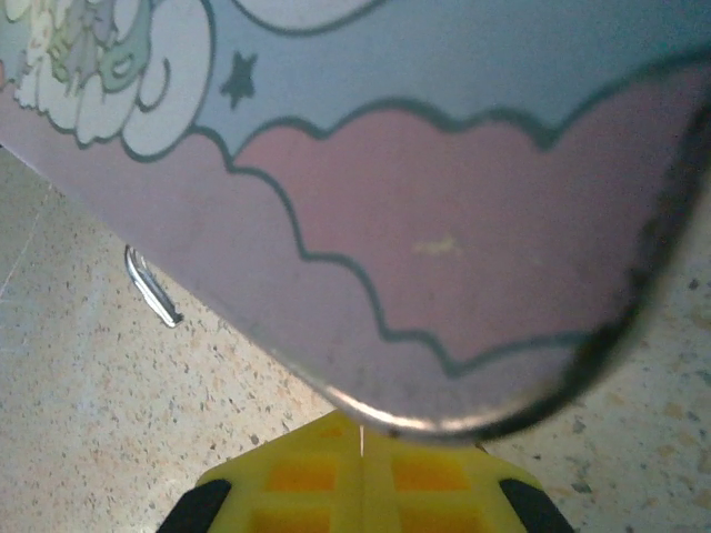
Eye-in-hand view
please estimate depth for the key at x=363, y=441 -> 8 centimetres
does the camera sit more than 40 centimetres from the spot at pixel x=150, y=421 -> no
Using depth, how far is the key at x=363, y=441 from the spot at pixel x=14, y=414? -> 31 centimetres
